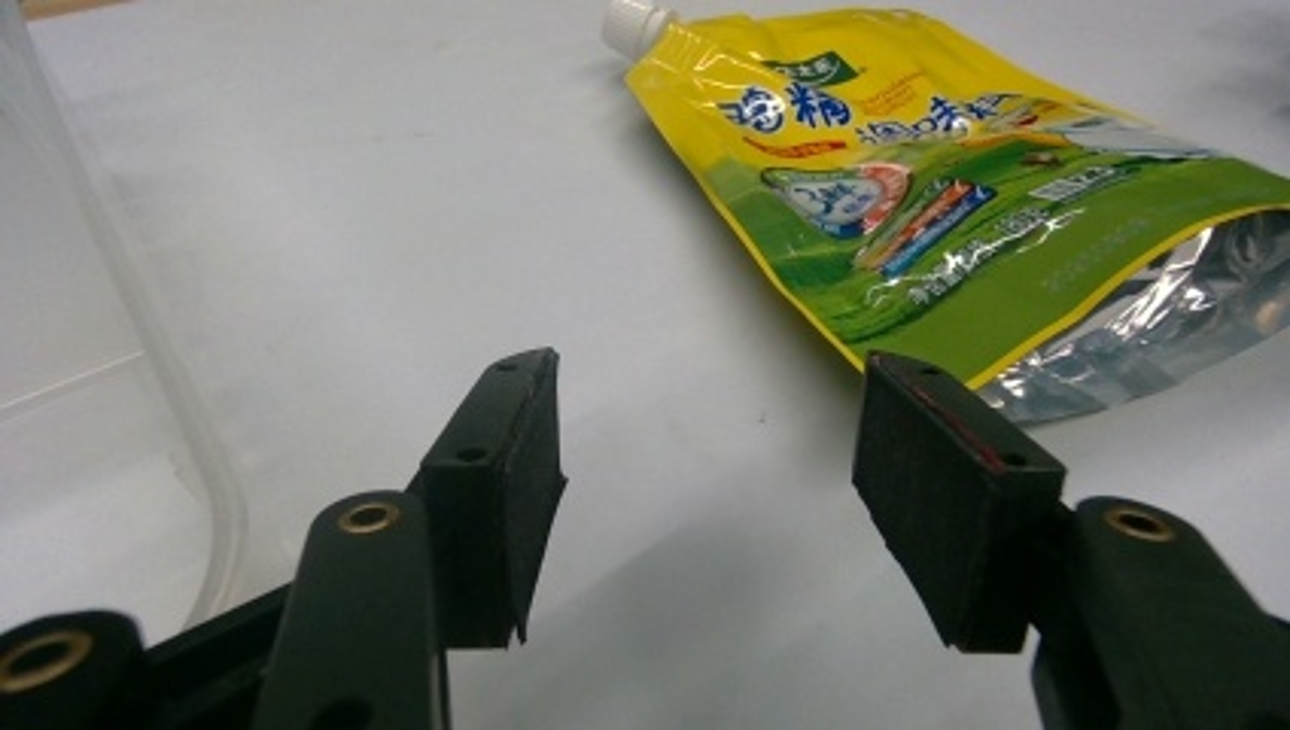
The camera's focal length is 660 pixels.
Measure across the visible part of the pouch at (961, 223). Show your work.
True size: about 18.1 cm
Edge pixels: (627, 73), (1240, 349)
Apparent size = sqrt((1240 - 627)^2 + (349 - 73)^2) = 672 px
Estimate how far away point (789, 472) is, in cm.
13.4
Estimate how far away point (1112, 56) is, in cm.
26.3
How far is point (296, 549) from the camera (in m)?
0.12
